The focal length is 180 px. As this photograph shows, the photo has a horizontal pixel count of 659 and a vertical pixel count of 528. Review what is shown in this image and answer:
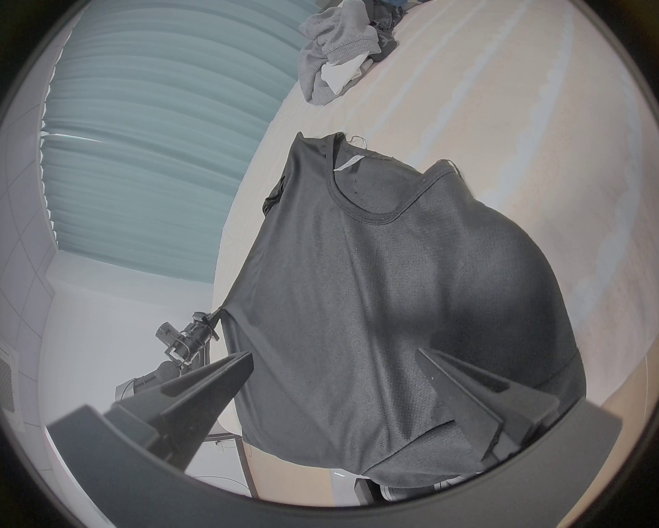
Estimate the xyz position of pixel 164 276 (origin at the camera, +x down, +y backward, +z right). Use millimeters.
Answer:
(175, -1919, -2287)

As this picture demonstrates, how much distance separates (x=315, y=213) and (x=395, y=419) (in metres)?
0.225

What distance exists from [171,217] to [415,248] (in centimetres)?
224.2

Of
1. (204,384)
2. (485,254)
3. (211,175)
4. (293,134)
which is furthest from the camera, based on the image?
(211,175)

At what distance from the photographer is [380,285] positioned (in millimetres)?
131

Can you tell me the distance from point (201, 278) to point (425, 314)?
9.533 feet

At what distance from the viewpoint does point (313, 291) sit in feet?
0.654

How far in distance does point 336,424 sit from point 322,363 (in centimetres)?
6.0

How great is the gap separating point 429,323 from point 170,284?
291.6 centimetres

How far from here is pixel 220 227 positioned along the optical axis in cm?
181.0

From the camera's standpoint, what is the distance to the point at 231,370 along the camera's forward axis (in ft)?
0.226

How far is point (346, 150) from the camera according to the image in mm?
196

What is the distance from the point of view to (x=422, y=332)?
3.92 inches

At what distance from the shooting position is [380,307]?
12.6 centimetres

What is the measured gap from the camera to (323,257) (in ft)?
0.644

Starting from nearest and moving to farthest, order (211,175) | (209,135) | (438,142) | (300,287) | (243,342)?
1. (438,142)
2. (300,287)
3. (243,342)
4. (209,135)
5. (211,175)

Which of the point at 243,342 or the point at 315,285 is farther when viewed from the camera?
the point at 243,342

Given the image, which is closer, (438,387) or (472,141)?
(438,387)

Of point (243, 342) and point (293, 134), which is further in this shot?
point (293, 134)

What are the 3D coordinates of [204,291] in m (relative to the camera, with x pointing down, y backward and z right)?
(0.402, -2.310, -1.855)

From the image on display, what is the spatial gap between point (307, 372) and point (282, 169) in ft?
1.413

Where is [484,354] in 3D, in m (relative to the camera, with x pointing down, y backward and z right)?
(0.047, -0.069, 0.081)

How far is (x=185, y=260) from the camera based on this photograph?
192.7cm
